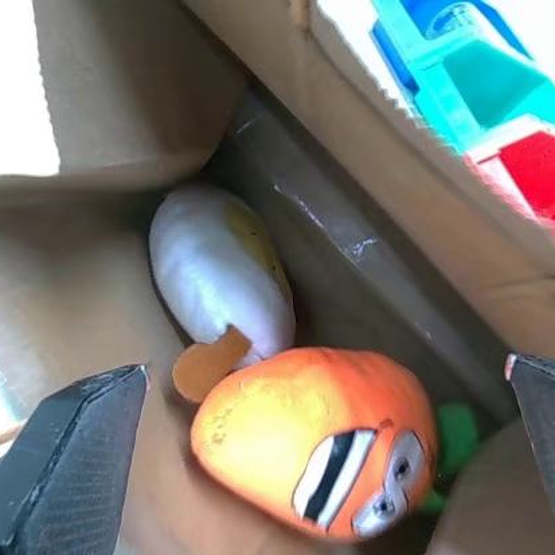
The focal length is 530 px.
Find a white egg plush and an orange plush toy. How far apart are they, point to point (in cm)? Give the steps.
White egg plush: at (215, 265), depth ≈ 20.2 cm
Orange plush toy: at (317, 433), depth ≈ 15.6 cm
Offset in the image plane ≈ 6.5 cm
Depth offset = 20.2 − 15.6 = 4.6 cm
Straight-line distance = √(offset in the image plane² + depth offset²) = √(6.5² + 4.6²) = 8.0 cm
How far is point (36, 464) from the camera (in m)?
0.065
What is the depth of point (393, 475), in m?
0.167
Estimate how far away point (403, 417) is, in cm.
17.4
